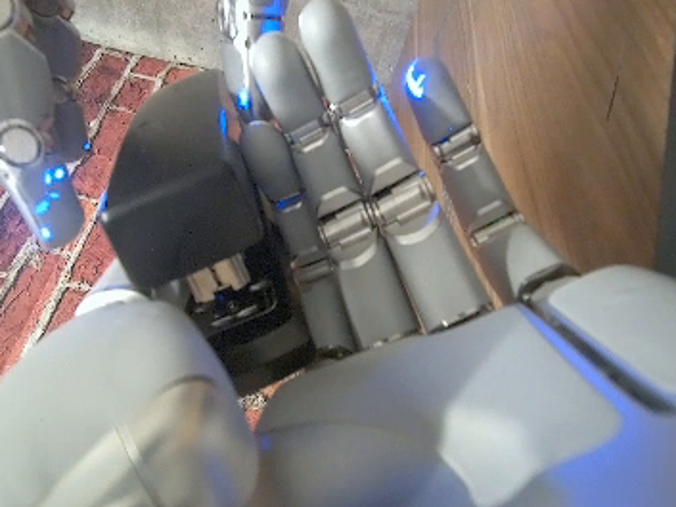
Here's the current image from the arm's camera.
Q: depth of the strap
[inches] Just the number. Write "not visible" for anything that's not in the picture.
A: not visible
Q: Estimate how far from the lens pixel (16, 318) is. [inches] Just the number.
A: 21.2
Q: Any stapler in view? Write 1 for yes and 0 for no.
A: 1
